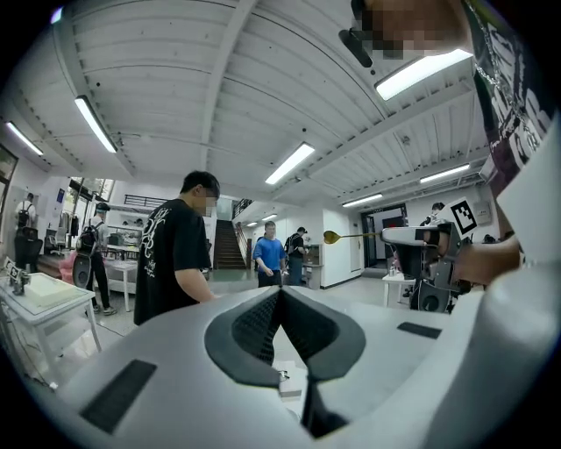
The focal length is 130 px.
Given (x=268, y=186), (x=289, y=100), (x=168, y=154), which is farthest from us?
(x=268, y=186)

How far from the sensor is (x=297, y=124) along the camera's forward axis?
1640mm

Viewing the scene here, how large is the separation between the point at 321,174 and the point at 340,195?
5.276 ft

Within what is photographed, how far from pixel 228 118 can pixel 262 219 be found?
4317 mm

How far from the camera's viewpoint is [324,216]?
3.962 meters

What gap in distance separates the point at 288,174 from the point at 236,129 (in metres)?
1.582

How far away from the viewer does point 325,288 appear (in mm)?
3585

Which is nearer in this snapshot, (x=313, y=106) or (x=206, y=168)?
(x=313, y=106)

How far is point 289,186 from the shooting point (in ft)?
10.762

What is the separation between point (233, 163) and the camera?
2.593 m

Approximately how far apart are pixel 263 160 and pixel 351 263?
4.454 metres

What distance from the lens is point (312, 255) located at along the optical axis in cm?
400.6

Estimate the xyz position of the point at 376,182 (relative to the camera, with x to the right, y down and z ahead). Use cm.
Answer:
(273.1, -111.2, 311.9)

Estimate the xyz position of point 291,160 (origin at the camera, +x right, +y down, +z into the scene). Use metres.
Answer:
(0.185, -0.912, 1.839)

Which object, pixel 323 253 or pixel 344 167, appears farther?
pixel 323 253

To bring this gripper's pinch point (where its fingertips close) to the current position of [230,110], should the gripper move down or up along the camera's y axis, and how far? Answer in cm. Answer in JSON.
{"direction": "up", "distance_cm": 154.6}

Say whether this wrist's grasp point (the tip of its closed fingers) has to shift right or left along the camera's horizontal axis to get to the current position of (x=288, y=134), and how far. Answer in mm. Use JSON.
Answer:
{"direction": "right", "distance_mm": 147}

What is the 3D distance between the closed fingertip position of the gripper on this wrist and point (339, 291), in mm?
4035

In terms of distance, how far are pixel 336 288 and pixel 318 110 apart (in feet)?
14.094

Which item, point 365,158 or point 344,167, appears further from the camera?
point 344,167

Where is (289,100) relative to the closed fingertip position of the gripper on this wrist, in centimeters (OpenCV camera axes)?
(12.4, -155.6, 116.3)

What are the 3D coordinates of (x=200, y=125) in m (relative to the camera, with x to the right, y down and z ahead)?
(-1.194, -1.471, 1.560)

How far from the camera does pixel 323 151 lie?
2178 mm

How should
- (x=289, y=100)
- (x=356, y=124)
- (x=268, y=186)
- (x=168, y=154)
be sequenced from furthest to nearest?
(x=268, y=186), (x=168, y=154), (x=356, y=124), (x=289, y=100)

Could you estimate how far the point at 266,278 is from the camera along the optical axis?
6.715ft

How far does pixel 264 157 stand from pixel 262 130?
66.6cm

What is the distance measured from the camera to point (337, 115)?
141.5 cm
